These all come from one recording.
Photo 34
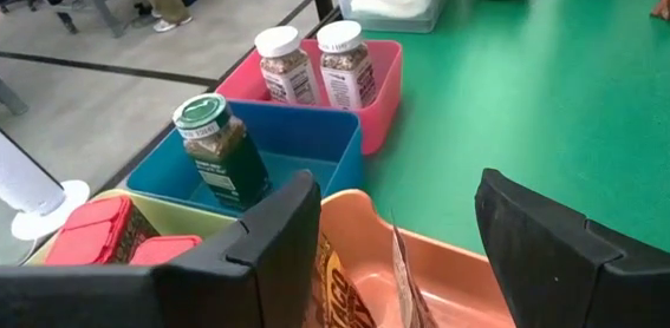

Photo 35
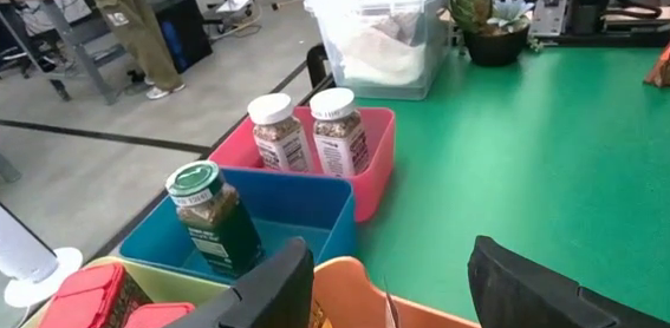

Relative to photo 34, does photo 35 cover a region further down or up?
Up
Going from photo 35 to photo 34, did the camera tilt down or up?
Down
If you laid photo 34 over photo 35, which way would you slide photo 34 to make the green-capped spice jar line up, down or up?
Down
